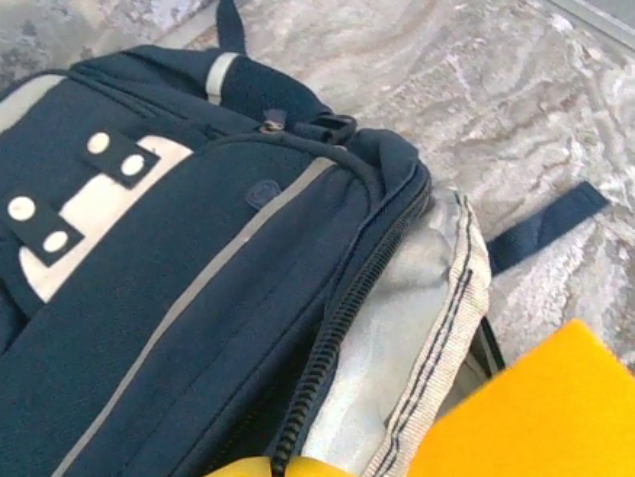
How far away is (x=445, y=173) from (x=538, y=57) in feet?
0.449

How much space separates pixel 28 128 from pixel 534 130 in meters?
0.351

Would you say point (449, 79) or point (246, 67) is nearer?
point (246, 67)

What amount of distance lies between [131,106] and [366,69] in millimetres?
209

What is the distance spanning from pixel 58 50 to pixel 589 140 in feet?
1.321

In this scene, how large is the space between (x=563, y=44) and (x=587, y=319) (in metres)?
0.232

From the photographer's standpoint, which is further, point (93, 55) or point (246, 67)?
point (93, 55)

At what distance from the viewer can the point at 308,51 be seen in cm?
47.6

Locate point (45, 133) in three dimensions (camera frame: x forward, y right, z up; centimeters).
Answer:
(32.9, -16.1, 6.3)

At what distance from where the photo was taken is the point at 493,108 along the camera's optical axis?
45.2cm

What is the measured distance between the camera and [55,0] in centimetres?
40.2

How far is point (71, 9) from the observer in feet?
1.367

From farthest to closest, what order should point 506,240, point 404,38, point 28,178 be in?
point 404,38 → point 506,240 → point 28,178

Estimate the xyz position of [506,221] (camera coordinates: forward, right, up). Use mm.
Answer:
(407, 129, 11)

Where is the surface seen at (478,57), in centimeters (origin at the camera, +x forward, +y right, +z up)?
(47.4, 12.7, 14.3)

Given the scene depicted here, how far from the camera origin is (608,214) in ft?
1.351

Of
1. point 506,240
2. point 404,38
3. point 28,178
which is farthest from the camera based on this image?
point 404,38

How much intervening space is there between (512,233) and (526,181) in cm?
4.7

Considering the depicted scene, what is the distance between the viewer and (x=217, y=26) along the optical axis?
48.8 centimetres

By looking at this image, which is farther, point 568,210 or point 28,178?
point 568,210

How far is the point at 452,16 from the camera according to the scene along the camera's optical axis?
494 mm

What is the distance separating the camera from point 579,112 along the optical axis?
451 mm

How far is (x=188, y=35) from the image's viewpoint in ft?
1.609
